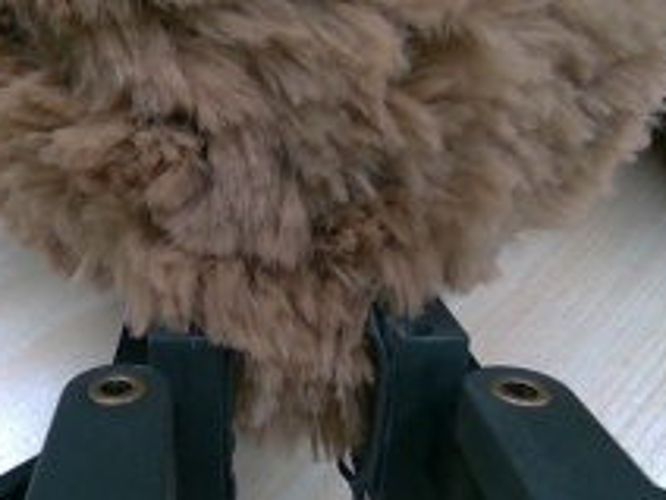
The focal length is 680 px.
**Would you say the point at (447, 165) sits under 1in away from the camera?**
No

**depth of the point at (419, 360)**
3.2in

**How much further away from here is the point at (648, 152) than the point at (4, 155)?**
4.4in

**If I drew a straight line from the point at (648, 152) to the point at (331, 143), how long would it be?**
5.3in

